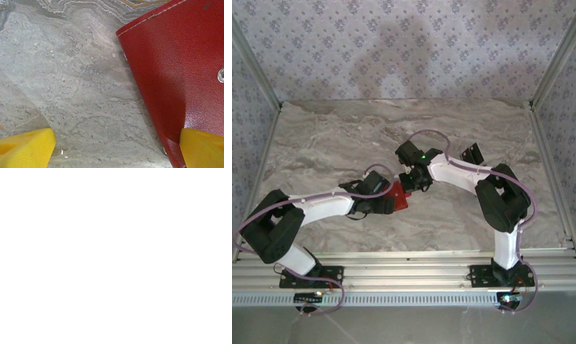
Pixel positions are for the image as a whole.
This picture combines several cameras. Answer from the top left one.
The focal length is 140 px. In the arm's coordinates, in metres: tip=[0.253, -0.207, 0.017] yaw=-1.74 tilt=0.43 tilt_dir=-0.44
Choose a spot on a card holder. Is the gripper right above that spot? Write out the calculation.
Card holder: pixel (175, 70)
Where the gripper would land: (114, 132)
Gap right in the image ≈ 0.033 m
Gap up in the image ≈ 0.043 m
Image right, in the arm's axes = (cos(yaw), sin(yaw)) = (cos(-1.74), sin(-1.74)) = (-0.168, -0.986)
Image up, in the arm's axes = (-sin(yaw), cos(yaw)) = (0.986, -0.168)
Move = gap right * image right + gap up * image up = 0.033 * (-0.168, -0.986) + 0.043 * (0.986, -0.168) = (0.037, -0.040) m
New position = tip + move = (0.253, -0.207) + (0.037, -0.040) = (0.290, -0.247) m
Distance to move = sqrt(0.037^2 + (-0.040)^2) = 0.054 m
Lined up (within 0.02 m)? 0.054 >= 0.02, so no
